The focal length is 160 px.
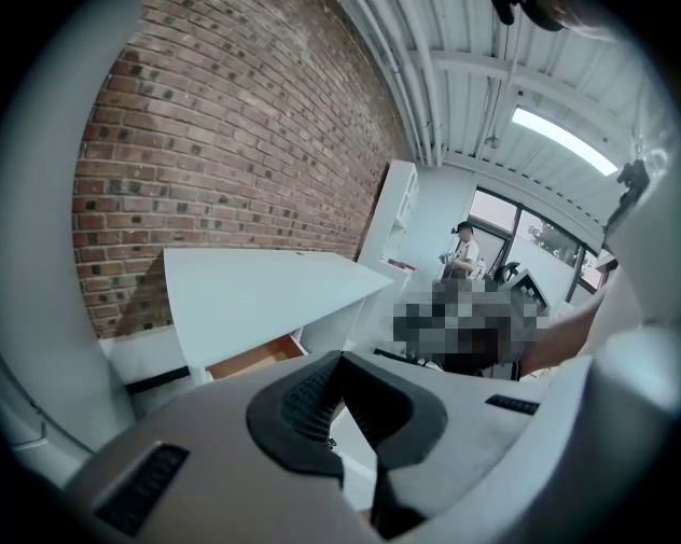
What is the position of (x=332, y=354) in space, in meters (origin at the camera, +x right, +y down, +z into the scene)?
(-0.005, 0.054, 0.099)

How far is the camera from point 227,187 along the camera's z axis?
1.901 ft

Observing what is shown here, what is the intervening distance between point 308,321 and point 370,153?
156.4 centimetres

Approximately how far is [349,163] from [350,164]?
0.017 metres

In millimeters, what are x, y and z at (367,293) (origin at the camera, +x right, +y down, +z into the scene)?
(130, 102, 758)

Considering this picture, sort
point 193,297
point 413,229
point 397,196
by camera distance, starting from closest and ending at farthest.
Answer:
point 193,297, point 397,196, point 413,229

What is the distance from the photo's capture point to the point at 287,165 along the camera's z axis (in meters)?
0.764

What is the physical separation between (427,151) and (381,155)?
108.4cm

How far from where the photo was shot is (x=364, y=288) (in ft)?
2.678

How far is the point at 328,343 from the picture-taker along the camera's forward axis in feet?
3.643

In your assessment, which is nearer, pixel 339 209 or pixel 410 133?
pixel 339 209

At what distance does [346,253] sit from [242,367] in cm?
146.3

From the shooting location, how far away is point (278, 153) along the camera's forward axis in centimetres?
69.0

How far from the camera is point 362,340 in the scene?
58.31 inches

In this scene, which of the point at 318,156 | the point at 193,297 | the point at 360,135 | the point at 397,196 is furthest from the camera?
the point at 397,196

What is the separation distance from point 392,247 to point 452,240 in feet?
3.681

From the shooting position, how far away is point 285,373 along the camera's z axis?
7.6cm

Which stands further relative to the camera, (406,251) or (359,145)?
(406,251)

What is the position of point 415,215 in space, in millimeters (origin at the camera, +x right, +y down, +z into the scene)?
(1274, -960, 2560)

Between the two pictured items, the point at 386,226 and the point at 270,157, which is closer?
the point at 270,157

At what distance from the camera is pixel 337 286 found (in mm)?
722

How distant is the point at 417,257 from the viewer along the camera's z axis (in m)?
2.629

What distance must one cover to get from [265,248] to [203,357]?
77.0 cm
